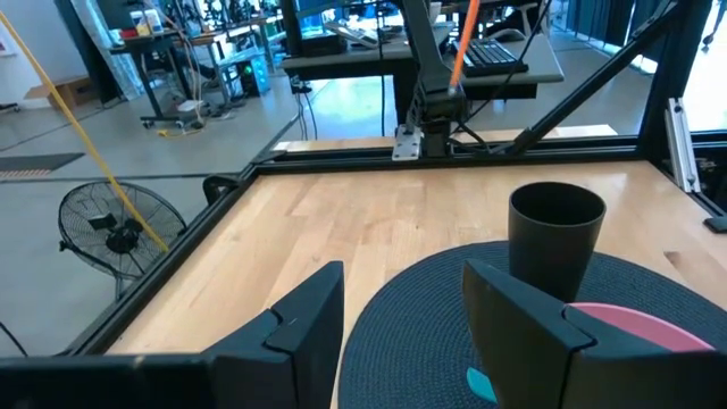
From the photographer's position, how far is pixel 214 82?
15.456 ft

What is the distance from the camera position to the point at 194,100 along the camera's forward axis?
437.8 cm

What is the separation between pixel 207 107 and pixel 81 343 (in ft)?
14.904

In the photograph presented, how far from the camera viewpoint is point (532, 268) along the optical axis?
0.324 meters

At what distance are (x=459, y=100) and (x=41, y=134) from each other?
5.784 metres

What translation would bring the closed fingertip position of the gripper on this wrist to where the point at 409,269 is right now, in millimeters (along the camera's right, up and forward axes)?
(44, -58, 352)

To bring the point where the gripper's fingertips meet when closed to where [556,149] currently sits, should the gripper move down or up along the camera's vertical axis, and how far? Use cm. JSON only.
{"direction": "up", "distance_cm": 12.6}

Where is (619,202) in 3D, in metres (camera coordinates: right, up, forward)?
(0.371, 0.008, 0.534)

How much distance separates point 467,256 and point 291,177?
0.403 meters

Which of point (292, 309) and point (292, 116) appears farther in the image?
point (292, 116)

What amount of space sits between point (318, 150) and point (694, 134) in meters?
0.705

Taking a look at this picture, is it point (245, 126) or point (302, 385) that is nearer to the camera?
point (302, 385)

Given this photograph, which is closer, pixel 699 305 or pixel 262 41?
pixel 699 305

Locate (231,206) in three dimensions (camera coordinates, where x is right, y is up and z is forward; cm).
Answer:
(-24.5, 0.4, 66.4)

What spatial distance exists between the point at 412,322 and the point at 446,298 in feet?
0.169

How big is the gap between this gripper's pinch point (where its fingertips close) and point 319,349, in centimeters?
4.1

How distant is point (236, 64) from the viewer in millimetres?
4773

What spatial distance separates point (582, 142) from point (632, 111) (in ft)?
8.999

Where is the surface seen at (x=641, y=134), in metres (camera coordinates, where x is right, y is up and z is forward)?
(0.468, 0.125, 0.620)

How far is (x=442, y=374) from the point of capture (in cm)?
33.6

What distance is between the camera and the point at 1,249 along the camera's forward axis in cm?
235.7

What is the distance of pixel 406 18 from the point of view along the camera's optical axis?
0.664 metres

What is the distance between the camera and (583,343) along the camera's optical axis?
0.060 metres

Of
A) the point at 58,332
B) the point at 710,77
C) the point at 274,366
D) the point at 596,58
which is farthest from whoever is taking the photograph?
the point at 596,58

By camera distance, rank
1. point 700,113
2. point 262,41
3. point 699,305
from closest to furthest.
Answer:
point 699,305 < point 700,113 < point 262,41

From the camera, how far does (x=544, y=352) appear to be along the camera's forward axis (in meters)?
0.066

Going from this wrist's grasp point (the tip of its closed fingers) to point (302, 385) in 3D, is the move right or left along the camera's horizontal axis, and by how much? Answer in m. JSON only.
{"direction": "left", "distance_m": 0.021}
